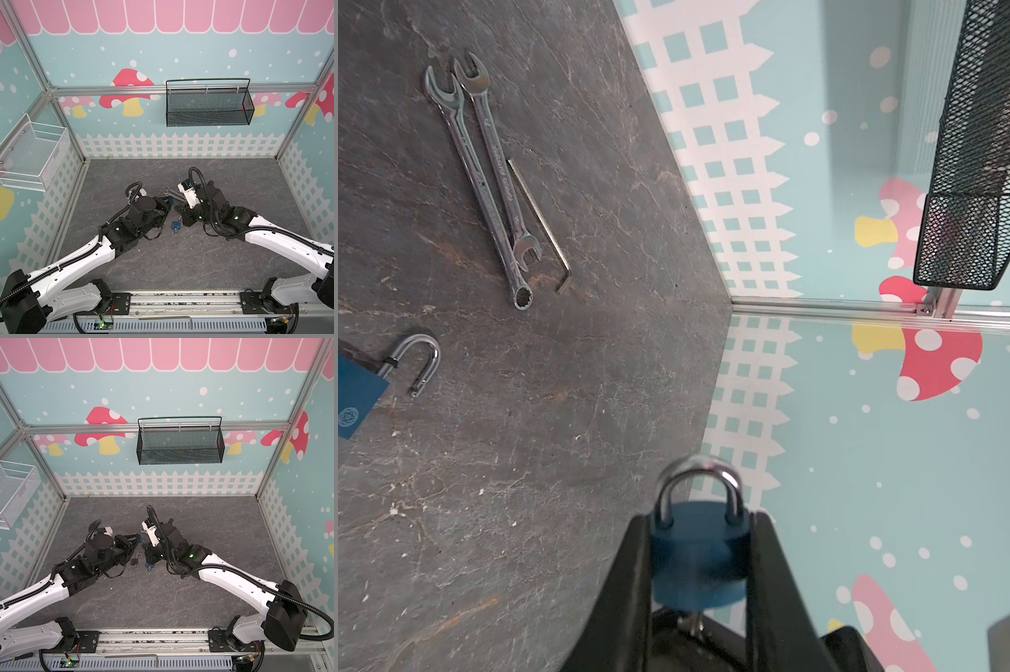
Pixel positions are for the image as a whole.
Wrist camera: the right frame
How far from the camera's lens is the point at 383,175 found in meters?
0.24

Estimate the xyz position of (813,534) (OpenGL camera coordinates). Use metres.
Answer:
(0.247, -0.324, -0.654)

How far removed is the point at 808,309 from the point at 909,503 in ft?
1.31

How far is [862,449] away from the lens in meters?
0.69

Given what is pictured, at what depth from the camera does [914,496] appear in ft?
2.04

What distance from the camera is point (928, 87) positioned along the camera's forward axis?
431mm

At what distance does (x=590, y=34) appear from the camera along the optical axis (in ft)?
1.26

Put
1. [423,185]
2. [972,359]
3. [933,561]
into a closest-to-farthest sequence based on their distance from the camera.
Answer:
[423,185] → [933,561] → [972,359]

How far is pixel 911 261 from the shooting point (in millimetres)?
659

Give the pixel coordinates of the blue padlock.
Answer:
[697, 558]

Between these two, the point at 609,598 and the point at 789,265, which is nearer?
the point at 609,598

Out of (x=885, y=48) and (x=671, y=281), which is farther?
(x=671, y=281)

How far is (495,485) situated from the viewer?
0.33 meters

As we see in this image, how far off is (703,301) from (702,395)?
17.1 cm

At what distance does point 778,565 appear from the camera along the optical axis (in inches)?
2.92

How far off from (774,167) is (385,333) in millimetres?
541

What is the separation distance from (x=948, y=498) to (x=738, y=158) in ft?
2.05

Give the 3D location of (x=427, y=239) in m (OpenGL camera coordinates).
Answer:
(-0.167, 0.062, -0.263)
